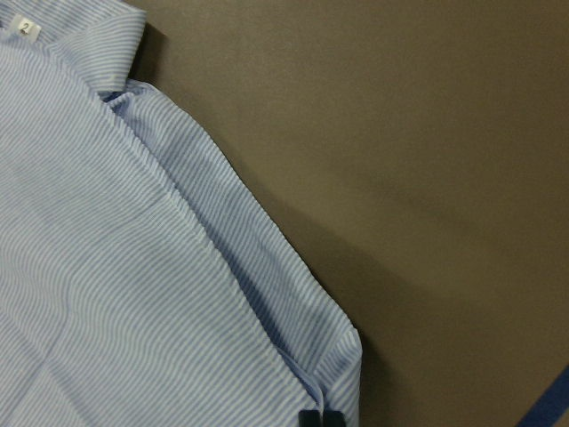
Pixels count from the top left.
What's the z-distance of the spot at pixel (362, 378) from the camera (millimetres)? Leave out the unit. 185
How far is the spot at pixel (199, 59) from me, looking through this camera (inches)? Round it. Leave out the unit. 9
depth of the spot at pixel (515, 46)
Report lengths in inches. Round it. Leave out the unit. 7
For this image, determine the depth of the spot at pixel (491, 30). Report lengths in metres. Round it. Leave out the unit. 0.18
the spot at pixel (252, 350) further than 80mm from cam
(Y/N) Y
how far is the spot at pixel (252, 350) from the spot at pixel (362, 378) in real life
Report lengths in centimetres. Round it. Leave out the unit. 5
